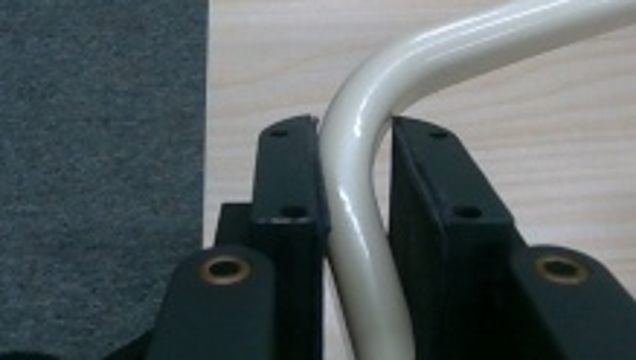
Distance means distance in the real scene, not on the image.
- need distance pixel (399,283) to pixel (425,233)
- 1.0 centimetres
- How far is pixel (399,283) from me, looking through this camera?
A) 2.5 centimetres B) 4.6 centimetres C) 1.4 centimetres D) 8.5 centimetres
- D) 8.5 centimetres
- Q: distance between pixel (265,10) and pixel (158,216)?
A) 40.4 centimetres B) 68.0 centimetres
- B) 68.0 centimetres
